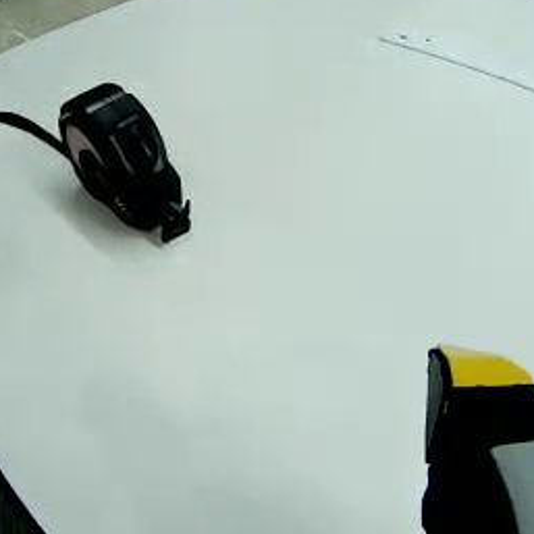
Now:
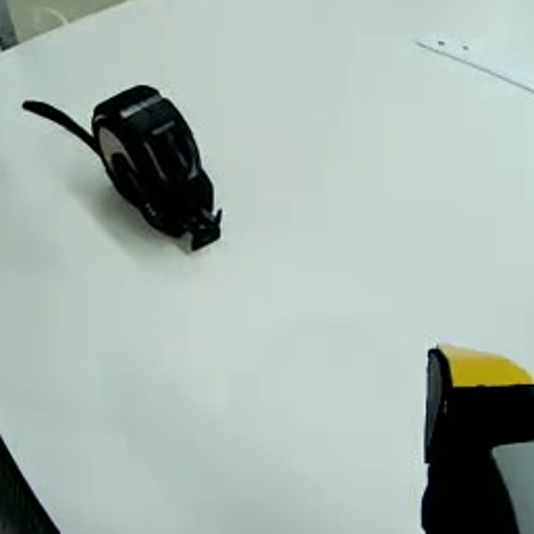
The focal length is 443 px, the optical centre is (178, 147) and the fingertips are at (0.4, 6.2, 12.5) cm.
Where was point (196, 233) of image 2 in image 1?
[166, 225]
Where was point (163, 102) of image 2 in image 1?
[126, 97]
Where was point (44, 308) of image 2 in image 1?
[17, 306]
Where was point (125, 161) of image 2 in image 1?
[93, 157]
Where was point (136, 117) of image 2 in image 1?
[100, 112]
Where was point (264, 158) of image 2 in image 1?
[232, 154]
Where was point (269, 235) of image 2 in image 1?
[238, 228]
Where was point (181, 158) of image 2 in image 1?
[147, 150]
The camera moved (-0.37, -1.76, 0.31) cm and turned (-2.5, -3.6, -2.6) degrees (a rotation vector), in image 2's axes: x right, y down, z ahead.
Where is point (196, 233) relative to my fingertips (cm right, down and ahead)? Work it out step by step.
In image 1: (166, 225)
Lens distortion: small
Corrected for the turn = (166, 225) rotated by (2.5, 3.6, 2.6) degrees = (191, 205)
Disparity in y = 205 - 233 = -28 px
Pixels from centre = 205 - 147 = 58 px
Depth = (focal length * move down - pixels from centre * move ahead) / disparity = (443 * (-1.76) - 58 * 0.31) / (-28) = (-779.68 - 17.98) / (-28) = -797.66 / (-28) = 28.5 cm
Right of the camera = (x - centre x) * depth / focal length = (196 - 178) * 28.5 / 443 = 1.2 cm
Down from the camera = (y - centre y) * depth / focal length = (233 - 147) * 28.5 / 443 = 5.5 cm
From the fingertips = (right, down, depth) - fingertips = (1.2, 5.5, 28.5) - (0.4, 6.2, 12.5) = (0.8, -0.7, 16.0) cm
If I closed now, would that point be between the fingertips? no
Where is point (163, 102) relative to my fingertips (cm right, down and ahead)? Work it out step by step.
In image 1: (126, 97)
Lens distortion: small
Corrected for the turn = (126, 97) rotated by (2.5, 3.6, 2.6) degrees = (157, 76)
Disparity in y = 76 - 102 = -26 px
Pixels from centre = 76 - 147 = -71 px
Depth = (focal length * move down - pixels from centre * move ahead) / disparity = (443 * (-1.76) - (-71) * 0.31) / (-26) = (-779.68 - (-22.01)) / (-26) = -757.67 / (-26) = 29.1 cm
Right of the camera = (x - centre x) * depth / focal length = (163 - 178) * 29.1 / 443 = -1.0 cm
Down from the camera = (y - centre y) * depth / focal length = (102 - 147) * 29.1 / 443 = -3.0 cm
From the fingertips = (right, down, depth) - fingertips = (-1.0, -3.0, 29.1) - (0.4, 6.2, 12.5) = (-1.4, -9.2, 16.6) cm
If I closed now, would that point be between the fingertips? no
